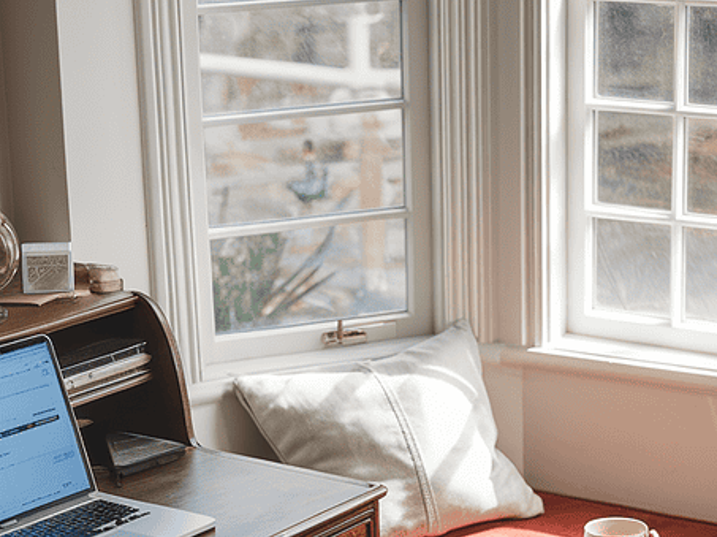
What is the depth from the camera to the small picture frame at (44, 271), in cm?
266.0
